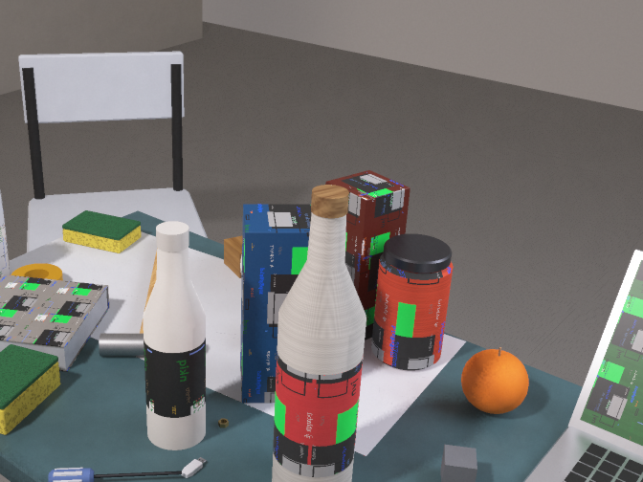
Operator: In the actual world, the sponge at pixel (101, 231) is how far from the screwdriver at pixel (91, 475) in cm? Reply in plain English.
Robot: About 51.2 cm apart.
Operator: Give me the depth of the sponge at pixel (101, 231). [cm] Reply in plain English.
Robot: The depth is 122.3 cm.
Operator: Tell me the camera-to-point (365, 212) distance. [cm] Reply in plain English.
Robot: 96.2 cm.
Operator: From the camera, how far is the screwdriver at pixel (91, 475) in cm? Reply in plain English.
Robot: Its depth is about 78.0 cm.
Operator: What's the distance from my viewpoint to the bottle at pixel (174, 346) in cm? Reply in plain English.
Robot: 78.8 cm, roughly.
